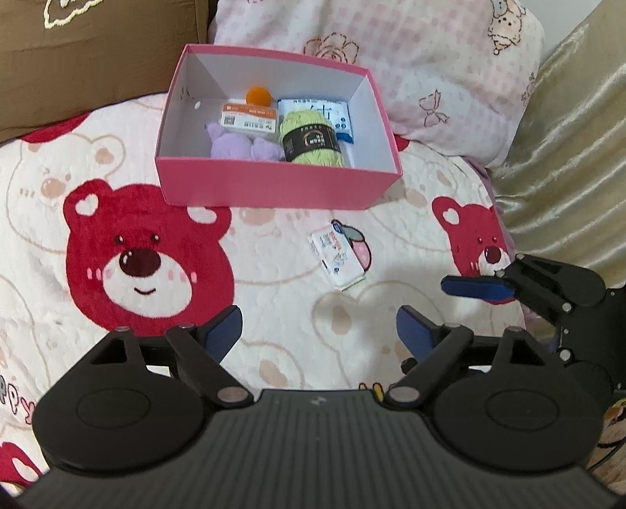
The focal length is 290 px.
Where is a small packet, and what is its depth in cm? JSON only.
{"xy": [329, 244], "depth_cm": 37.4}
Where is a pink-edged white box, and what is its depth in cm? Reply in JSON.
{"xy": [211, 74], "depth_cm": 36.7}
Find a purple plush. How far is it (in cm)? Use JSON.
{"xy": [229, 145], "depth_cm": 35.0}
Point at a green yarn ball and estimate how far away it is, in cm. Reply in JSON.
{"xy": [305, 117], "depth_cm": 36.5}
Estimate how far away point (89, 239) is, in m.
0.287
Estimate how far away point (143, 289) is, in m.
0.294
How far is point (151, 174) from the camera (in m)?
0.344
